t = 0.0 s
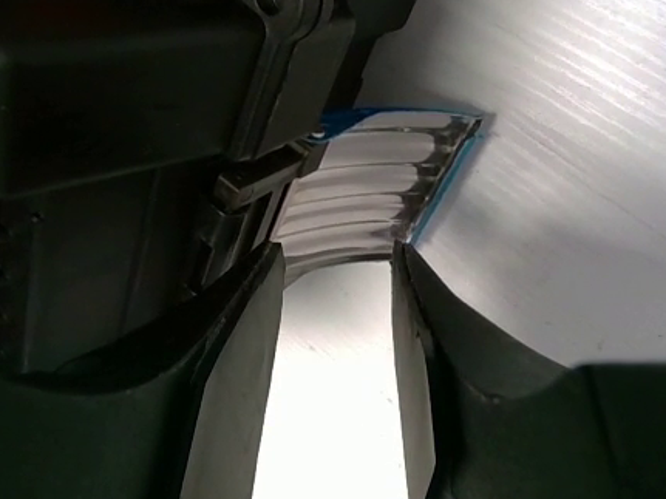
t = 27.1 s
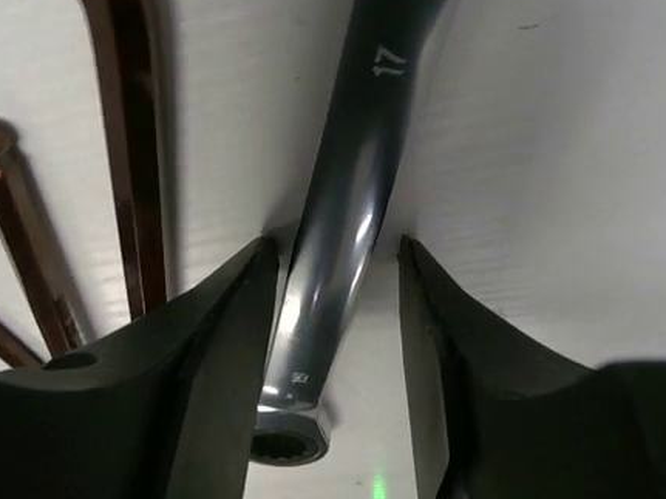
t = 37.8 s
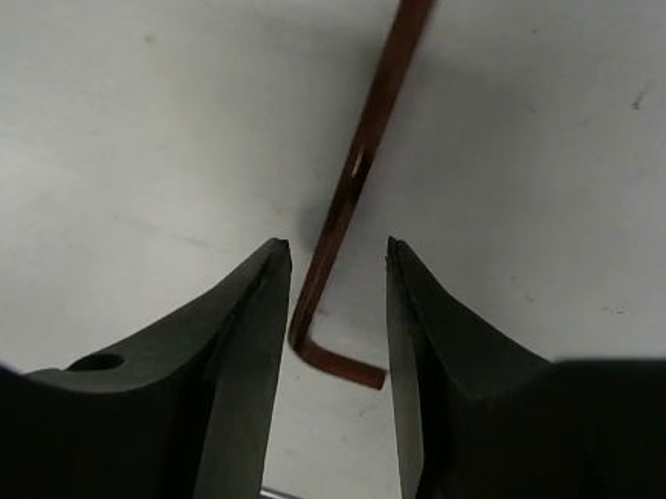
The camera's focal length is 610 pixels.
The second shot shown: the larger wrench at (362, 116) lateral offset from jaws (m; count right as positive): 0.006
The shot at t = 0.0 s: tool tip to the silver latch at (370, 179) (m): 0.049
